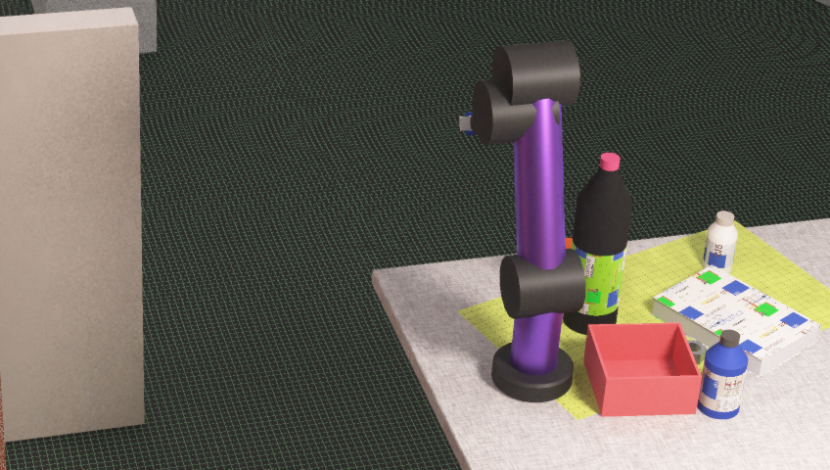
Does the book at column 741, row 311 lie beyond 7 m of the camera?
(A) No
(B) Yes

A

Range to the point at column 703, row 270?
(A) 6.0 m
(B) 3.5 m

B

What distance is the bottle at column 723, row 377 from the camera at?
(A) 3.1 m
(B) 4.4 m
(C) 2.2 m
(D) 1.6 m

A

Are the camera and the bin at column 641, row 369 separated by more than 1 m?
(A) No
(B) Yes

B

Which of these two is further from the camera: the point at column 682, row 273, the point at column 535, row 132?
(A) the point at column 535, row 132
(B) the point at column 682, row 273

B

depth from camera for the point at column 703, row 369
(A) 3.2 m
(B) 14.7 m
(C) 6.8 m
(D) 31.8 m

A

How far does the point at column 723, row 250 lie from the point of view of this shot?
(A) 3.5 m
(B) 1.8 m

A

